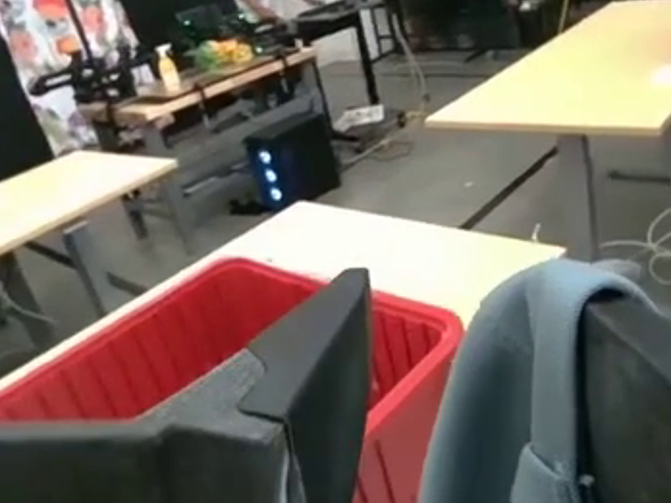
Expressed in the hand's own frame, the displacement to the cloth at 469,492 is zero centimetres right, three centimetres down and one centimetre back.
